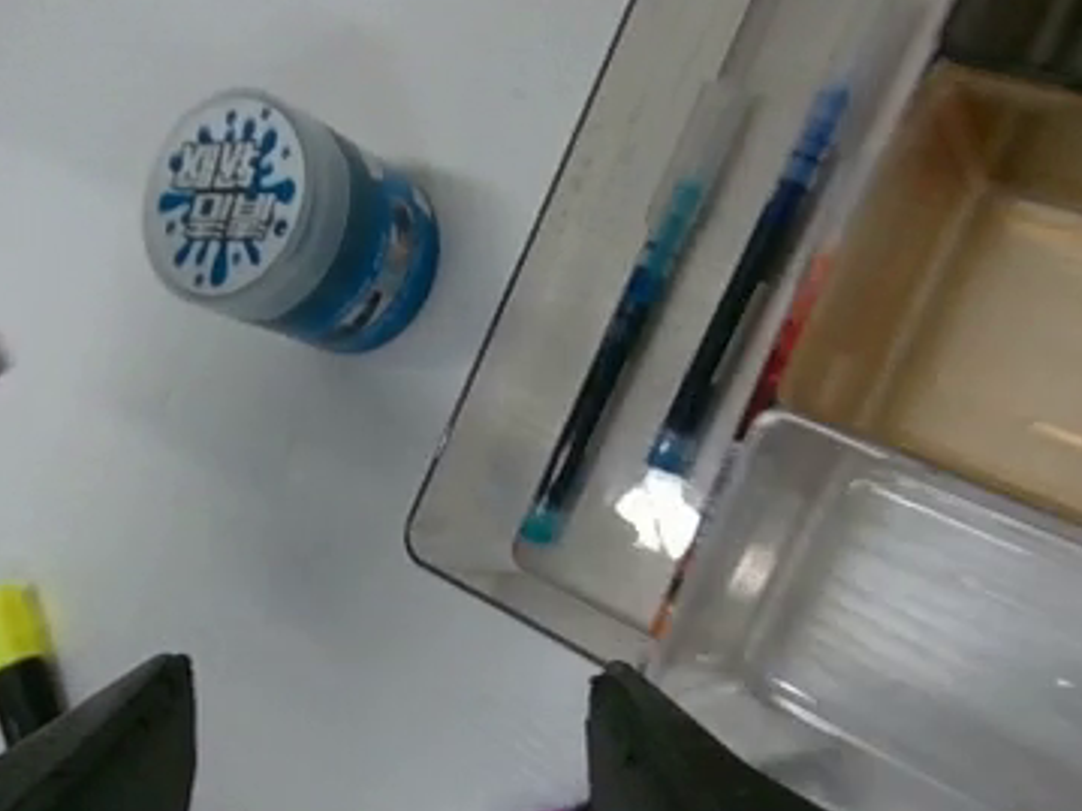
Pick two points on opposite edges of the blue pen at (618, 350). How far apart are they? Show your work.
Real size ≈ 14.2 cm
Opposite edges: (535, 545), (731, 88)
Size in the image = sqrt((731 - 535)^2 + (545 - 88)^2) = 497 px
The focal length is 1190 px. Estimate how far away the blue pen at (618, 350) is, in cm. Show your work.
Distance = focal length * real size / size in the image = 1190 * 14.2 / 497 = 34.0 cm
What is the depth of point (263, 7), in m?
0.433
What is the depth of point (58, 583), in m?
0.462
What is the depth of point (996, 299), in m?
0.297
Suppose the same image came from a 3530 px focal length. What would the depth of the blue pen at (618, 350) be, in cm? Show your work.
Distance = focal length * real size / size in the image = 3530 * 14.2 / 497 = 100.9 cm
